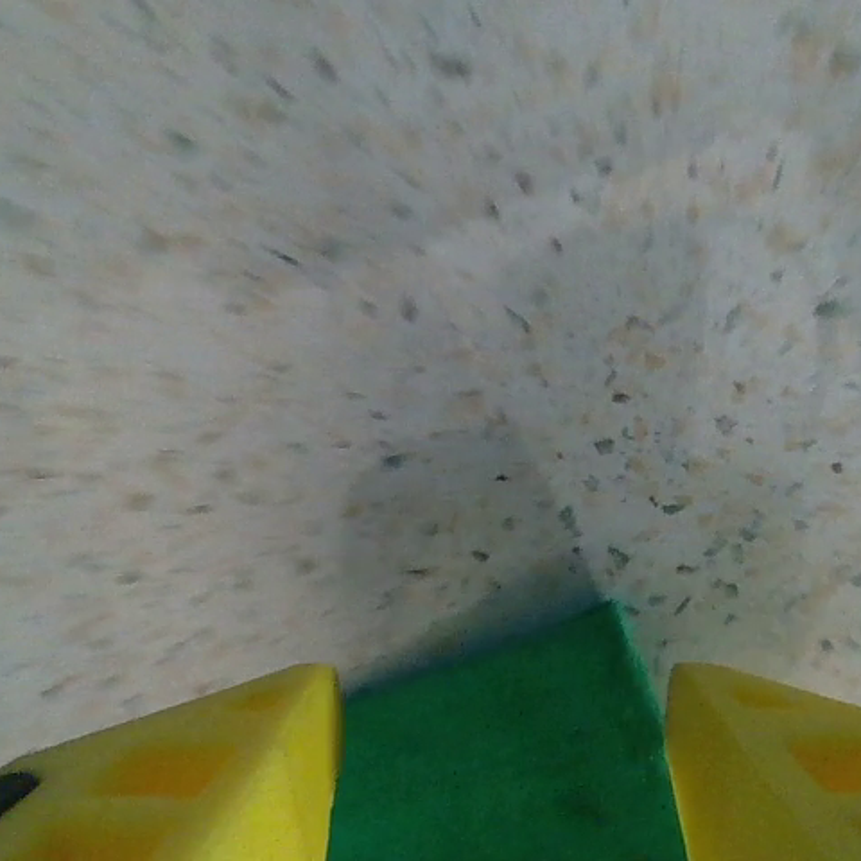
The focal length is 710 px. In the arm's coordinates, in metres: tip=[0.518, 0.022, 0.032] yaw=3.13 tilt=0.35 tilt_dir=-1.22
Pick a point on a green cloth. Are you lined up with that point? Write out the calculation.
Green cloth: at (519, 752)
Spot straight below the gripper: (512, 660)
Error right in the picture ≈ 0.002 m
Error up in the picture ≈ -0.012 m
Picture right, in the arm's axes = (cos(yaw), sin(yaw)) = (cos(3.13), sin(3.13)) = (-1.000, 0.012)
Picture up, in the arm's axes = (-sin(yaw), cos(yaw)) = (-0.012, -1.000)
Move = error right × picture right + error up × picture up = 0.002 × (-1.000, 0.012) + (-0.012) × (-0.012, -1.000) = (-0.002, 0.012) m
Target = tip + move = (0.518, 0.022) + (-0.002, 0.012) = (0.516, 0.034) m
Distance to move = √((-0.002)² + 0.012²) = 0.012 m
Lined up (within 0.02 m)? 0.012 < 0.02, so yes
